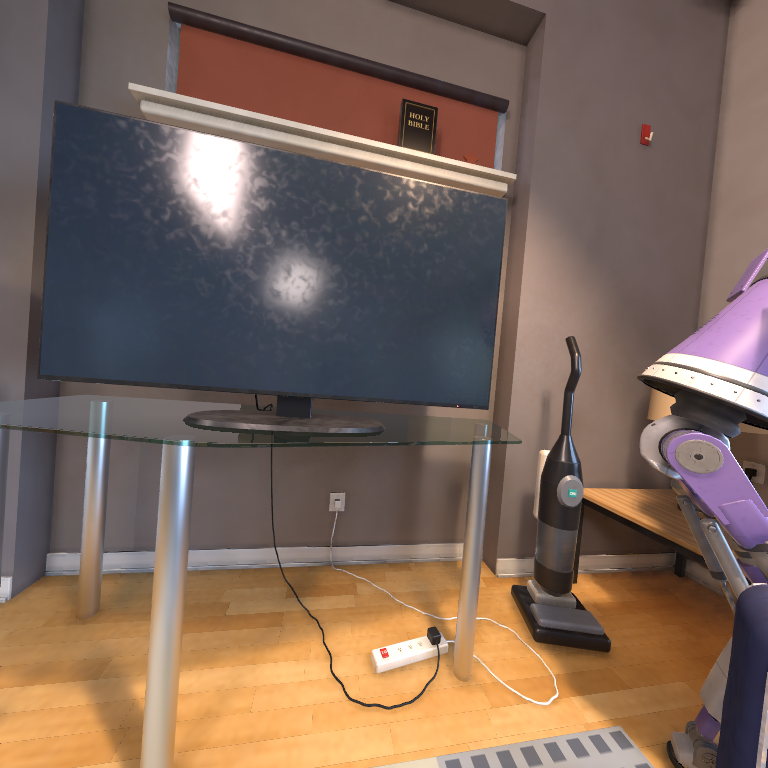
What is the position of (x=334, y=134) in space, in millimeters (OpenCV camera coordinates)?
(-207, -1045, 1222)

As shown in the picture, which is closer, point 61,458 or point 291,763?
point 291,763

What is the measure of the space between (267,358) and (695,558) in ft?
4.92

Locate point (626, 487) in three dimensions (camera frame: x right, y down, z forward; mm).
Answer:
(1285, 548, 1546)

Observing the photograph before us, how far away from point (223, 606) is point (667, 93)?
3.16 metres

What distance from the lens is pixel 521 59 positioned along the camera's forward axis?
4.939 feet

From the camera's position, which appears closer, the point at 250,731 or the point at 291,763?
the point at 291,763

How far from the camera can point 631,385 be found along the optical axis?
60.25 inches

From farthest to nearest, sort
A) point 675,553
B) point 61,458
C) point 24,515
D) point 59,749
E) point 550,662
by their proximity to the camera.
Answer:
point 675,553
point 61,458
point 24,515
point 550,662
point 59,749

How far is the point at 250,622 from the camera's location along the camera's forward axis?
104.3cm

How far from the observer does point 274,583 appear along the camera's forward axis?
48.93 inches

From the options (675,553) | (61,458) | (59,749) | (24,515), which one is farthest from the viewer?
(675,553)

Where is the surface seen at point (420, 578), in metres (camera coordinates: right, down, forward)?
(0.169, 0.901, 1.352)

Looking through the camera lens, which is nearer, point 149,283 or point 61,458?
point 149,283

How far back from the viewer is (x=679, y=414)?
67.1 cm

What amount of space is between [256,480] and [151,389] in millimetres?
591

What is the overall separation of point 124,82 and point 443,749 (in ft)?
8.20

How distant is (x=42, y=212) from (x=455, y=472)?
1.99 meters

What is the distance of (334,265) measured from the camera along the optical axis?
32.99 inches

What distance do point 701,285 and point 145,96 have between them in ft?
8.99

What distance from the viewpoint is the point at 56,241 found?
71.4 cm

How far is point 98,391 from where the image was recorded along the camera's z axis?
1208 millimetres

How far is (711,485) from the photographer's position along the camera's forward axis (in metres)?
0.58
